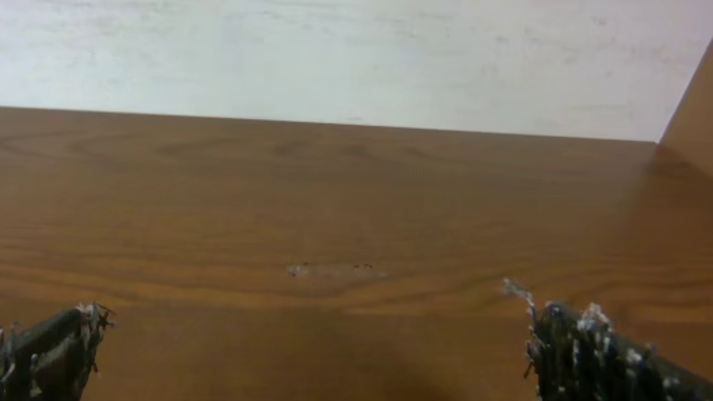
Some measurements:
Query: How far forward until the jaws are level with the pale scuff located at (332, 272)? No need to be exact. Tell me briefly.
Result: 23 centimeters from the fingertips.
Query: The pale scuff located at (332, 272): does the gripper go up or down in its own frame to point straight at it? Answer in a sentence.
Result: It's down in the gripper's frame.
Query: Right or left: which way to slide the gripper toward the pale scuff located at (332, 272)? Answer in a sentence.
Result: For the pale scuff located at (332, 272), it's right.
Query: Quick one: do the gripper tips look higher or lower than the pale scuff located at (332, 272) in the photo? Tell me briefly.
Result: In the photo, the gripper tips appear lower than the pale scuff located at (332, 272).
